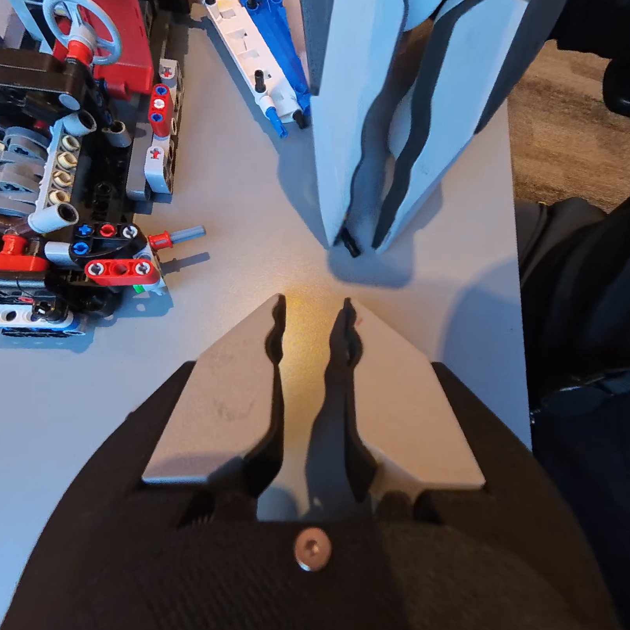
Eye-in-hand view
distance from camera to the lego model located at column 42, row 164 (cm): 12.4
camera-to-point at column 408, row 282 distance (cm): 17.1
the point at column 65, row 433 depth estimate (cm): 12.5
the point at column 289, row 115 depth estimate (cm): 18.4
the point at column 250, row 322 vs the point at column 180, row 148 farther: point at column 180, row 148
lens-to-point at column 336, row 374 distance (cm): 15.0
